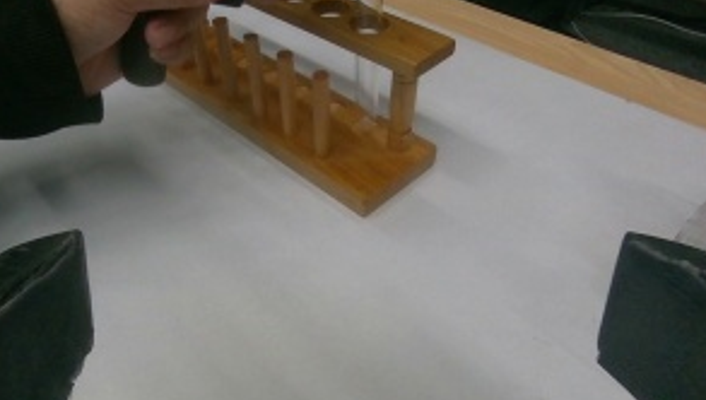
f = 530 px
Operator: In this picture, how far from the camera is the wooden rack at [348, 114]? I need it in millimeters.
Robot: 356
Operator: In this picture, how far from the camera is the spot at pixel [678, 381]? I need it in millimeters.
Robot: 79
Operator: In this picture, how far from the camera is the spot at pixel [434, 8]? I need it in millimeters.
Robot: 552
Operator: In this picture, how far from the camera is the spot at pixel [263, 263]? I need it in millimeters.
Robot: 281
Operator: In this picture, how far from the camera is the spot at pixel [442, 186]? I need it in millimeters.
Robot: 331
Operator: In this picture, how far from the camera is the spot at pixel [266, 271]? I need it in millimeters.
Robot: 278
